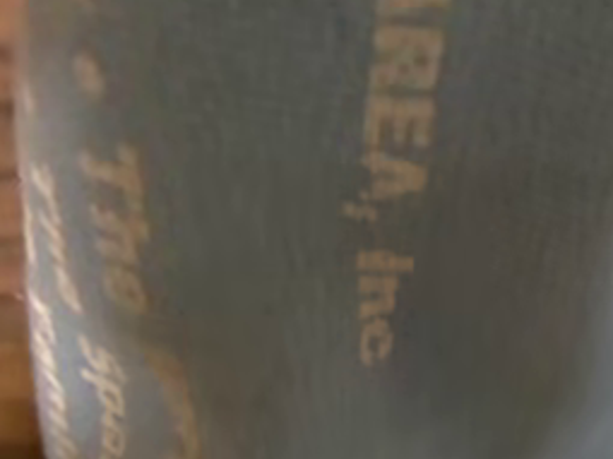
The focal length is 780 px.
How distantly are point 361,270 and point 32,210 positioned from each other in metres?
0.03

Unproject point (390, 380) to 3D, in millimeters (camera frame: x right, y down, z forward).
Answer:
(8, 15, 78)

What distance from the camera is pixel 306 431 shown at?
8.1cm

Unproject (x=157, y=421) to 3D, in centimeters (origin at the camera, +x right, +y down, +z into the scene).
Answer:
(-1.5, 2.0, 8.6)

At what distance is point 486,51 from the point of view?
0.07 m

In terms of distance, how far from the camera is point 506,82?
6.7cm

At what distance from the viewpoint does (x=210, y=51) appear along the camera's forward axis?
7.2 centimetres

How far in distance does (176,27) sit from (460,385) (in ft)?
0.14

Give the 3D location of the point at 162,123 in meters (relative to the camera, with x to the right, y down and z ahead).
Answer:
(-0.012, -0.009, 0.076)

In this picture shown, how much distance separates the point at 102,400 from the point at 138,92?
0.03 metres

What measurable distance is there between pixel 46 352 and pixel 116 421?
0.01 meters

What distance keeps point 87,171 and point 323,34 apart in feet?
0.09

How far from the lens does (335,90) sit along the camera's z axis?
7.0cm

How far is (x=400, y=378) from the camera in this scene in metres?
0.08

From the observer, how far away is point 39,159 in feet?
0.27

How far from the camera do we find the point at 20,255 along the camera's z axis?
0.09m

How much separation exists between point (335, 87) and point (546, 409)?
0.04 meters

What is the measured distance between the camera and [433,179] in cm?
7.1
